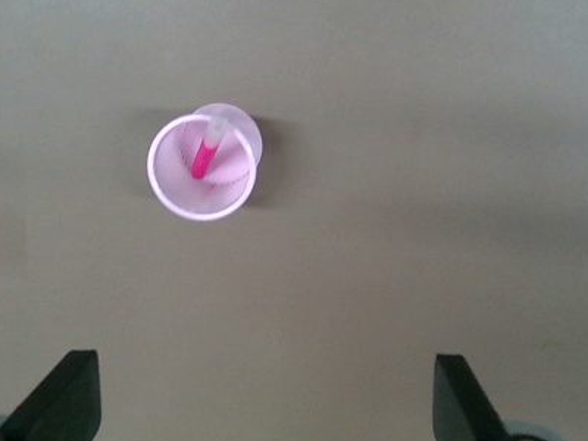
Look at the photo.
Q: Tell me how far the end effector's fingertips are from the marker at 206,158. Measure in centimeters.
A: 36.1
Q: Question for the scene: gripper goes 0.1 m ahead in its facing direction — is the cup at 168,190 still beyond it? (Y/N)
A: Y
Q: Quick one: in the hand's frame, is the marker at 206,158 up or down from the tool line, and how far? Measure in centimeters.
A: up by 4.6
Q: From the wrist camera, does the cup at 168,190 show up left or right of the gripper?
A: left
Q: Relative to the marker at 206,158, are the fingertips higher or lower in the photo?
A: lower
